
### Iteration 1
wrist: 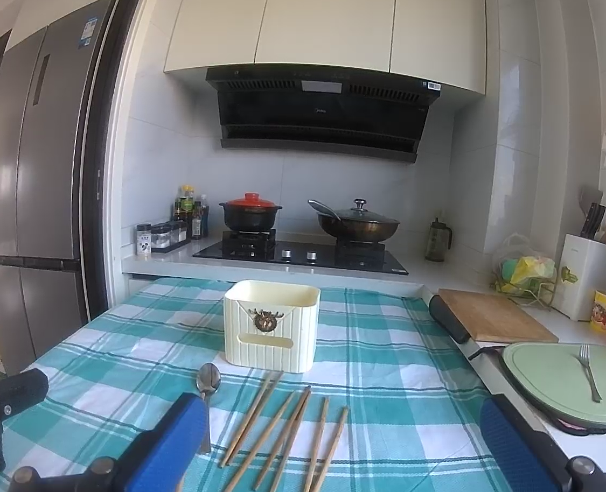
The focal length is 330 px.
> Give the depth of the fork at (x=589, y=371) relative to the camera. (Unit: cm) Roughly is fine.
39 centimeters
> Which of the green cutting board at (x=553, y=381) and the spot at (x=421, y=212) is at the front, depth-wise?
the green cutting board at (x=553, y=381)
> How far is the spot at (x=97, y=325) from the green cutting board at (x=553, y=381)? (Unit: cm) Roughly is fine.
93 centimeters

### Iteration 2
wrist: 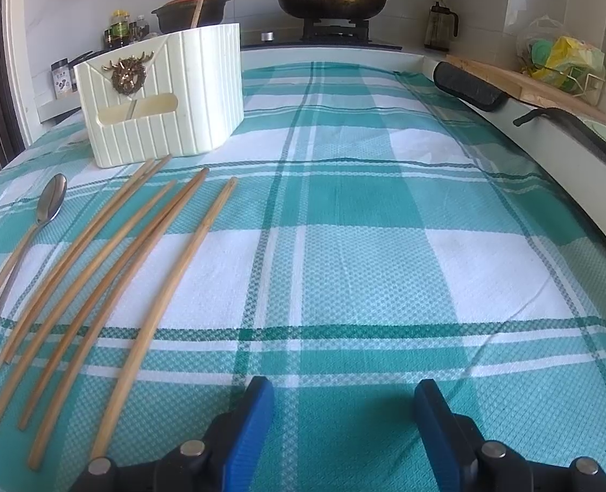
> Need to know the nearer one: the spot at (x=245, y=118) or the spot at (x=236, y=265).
the spot at (x=236, y=265)
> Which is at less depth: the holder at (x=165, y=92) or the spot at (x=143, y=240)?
the spot at (x=143, y=240)

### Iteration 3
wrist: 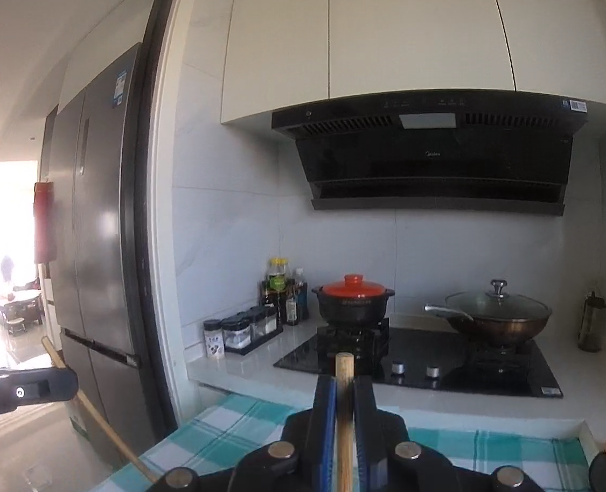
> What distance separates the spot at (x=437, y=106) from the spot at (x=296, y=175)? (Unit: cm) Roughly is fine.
71 centimeters
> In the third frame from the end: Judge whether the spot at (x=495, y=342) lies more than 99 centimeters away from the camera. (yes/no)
no
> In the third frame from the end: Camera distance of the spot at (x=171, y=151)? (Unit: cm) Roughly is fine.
136 centimeters

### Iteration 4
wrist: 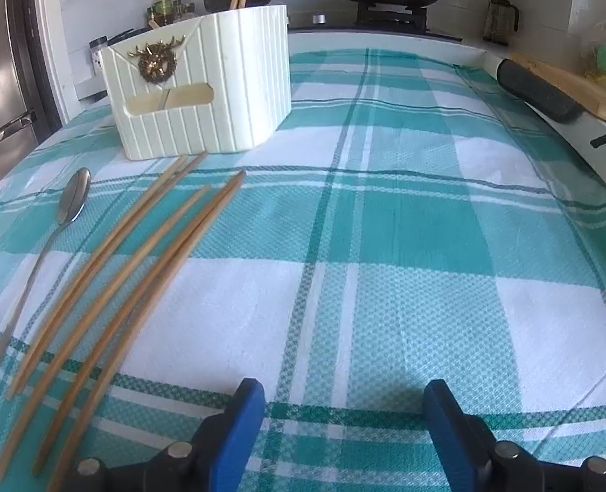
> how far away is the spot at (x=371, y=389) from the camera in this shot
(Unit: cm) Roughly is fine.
12 centimeters
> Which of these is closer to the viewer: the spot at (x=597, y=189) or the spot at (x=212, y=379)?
the spot at (x=212, y=379)
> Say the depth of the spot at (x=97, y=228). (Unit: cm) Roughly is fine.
22 centimeters
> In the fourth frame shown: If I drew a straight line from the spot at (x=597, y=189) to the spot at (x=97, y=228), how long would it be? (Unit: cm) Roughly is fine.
42 centimeters
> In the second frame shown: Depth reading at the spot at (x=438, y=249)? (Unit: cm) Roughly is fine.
18 centimeters
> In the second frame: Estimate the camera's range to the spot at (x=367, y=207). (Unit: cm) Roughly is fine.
22 centimeters
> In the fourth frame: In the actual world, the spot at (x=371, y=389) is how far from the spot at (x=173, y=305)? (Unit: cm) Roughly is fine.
10 centimeters
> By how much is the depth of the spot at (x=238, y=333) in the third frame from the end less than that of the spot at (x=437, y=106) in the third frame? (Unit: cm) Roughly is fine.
61 centimeters
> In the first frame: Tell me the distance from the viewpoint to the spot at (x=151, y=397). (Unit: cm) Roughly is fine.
44 centimeters
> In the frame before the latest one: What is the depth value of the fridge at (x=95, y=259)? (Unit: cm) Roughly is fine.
101 centimeters
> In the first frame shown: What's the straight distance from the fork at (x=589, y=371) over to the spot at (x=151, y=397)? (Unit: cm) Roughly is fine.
75 centimeters
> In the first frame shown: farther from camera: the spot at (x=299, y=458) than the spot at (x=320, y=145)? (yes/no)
no
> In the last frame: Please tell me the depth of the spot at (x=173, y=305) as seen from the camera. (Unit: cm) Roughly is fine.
16 centimeters
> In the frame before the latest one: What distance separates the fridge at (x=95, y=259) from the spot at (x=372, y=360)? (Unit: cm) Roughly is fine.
99 centimeters
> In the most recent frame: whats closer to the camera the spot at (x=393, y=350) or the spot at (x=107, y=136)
the spot at (x=393, y=350)
